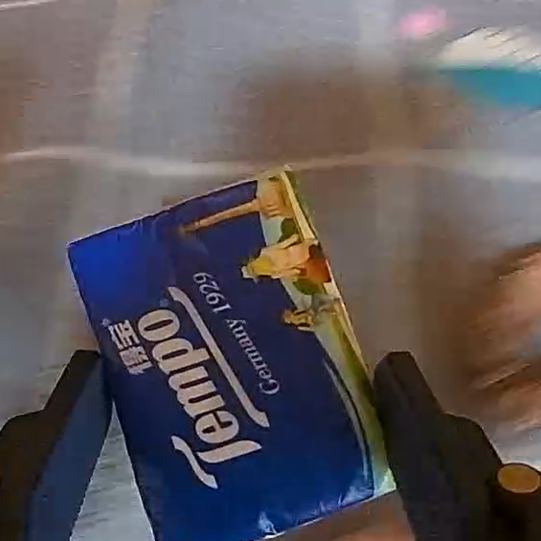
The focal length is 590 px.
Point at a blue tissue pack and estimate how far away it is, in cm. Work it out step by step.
Location: (235, 368)
Opposite edges: (115, 405), (352, 328)
Apparent size = √((352 − 115)² + (405 − 328)²) = 249 px
Real size ≈ 4.9 cm
Distance = focal length × real size ÷ apparent size = 590 × 4.9 ÷ 249 = 11.6 cm
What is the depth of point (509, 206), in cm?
20.1
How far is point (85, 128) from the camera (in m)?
0.22
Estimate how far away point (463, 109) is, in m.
0.22
